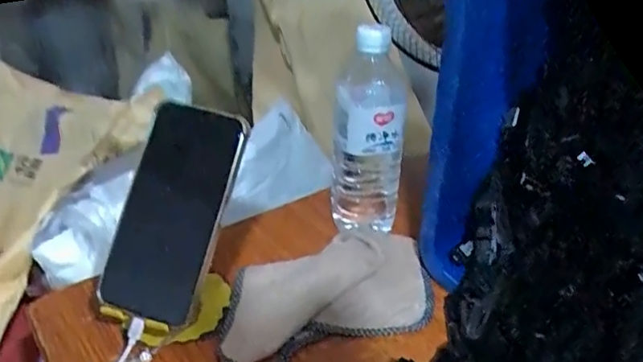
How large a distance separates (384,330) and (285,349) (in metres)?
0.08

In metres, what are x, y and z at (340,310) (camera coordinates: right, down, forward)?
(0.016, 0.111, 0.471)

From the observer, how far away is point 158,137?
42.6 centimetres

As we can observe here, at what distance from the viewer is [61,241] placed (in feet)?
1.88

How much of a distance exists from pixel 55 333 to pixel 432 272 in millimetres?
337

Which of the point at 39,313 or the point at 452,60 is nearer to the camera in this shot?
the point at 452,60

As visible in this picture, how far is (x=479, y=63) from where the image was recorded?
0.44m

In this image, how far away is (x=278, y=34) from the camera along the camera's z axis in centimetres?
111.2

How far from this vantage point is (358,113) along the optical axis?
508 mm

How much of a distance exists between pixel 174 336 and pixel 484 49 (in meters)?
0.34

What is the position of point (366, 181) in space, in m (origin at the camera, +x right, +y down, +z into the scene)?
(0.044, 0.000, 0.546)

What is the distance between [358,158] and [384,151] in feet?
0.10

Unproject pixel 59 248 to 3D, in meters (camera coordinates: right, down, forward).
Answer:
(-0.269, 0.070, 0.565)

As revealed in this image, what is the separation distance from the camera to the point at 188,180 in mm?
427

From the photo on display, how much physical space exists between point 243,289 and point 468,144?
0.771ft

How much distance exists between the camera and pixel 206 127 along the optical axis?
410 millimetres

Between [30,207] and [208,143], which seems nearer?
[208,143]

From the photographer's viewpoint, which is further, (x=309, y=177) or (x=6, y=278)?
(x=309, y=177)

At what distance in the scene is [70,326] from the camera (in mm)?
466

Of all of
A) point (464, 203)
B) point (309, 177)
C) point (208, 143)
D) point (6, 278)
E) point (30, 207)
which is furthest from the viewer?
point (309, 177)

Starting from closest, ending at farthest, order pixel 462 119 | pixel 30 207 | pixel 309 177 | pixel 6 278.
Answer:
pixel 462 119 < pixel 6 278 < pixel 30 207 < pixel 309 177

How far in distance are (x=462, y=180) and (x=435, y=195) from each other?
0.03m

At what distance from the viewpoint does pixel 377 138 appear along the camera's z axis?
52.5 cm
